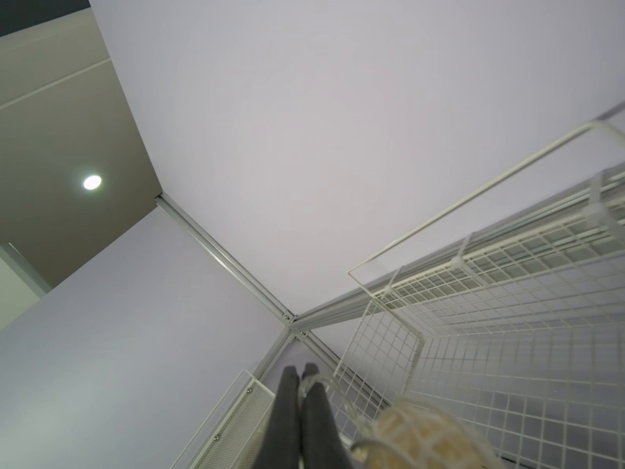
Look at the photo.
what depth is the point at (25,120) at
In millimeters, please. Use a full sentence.
Answer: The camera is separated from the point at (25,120) by 1249 millimetres.
How far is the point at (336,47) from where the picture was taken? In millimeters, please. Use a full sentence.
Answer: Seen from the camera, the point at (336,47) lies at a depth of 192 millimetres.
Tell me the distance between the camera and the point at (208,119). In millimeters, please. Use a full sentence.
Answer: Measured from the camera, the point at (208,119) is 361 millimetres away.
Estimate the camera's range to the point at (291,451). In millimeters, please. Use a full sentence.
Answer: The camera is separated from the point at (291,451) by 63 millimetres.
Estimate the distance that separates the point at (230,175) and the point at (291,451). In millimeters, please. Use a full sentence.
Answer: Measured point to point, the point at (230,175) and the point at (291,451) are 418 millimetres apart.
What is the depth value of the point at (230,175)? In millimeters, please. Use a full sentence.
Answer: Measured from the camera, the point at (230,175) is 433 millimetres away.
distance the point at (288,444) and the point at (336,47)
In millimeters, please. Use a full sentence.
Answer: The 3D distance between the point at (288,444) and the point at (336,47) comes to 219 millimetres.
